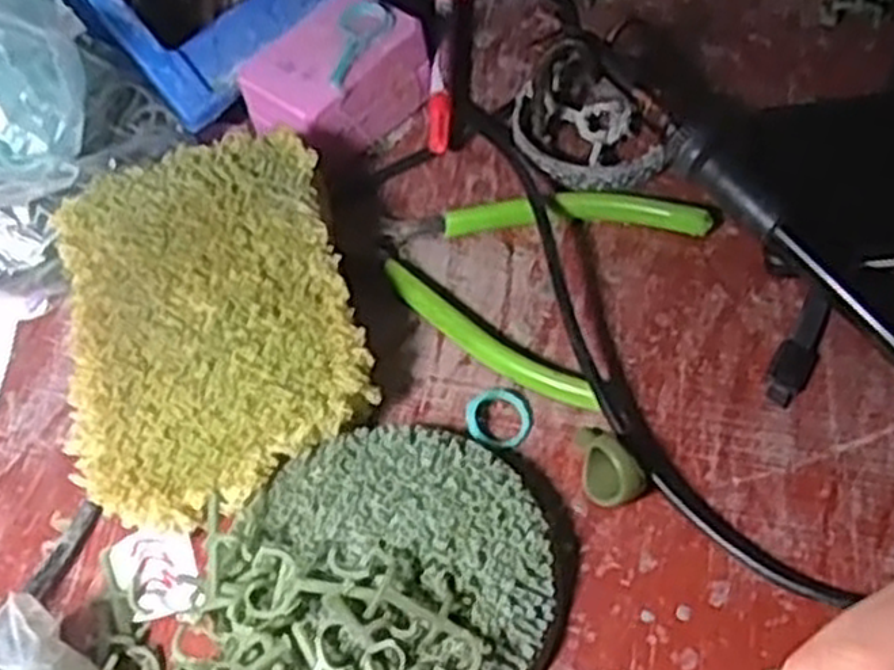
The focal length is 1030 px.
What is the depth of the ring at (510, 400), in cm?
35.8
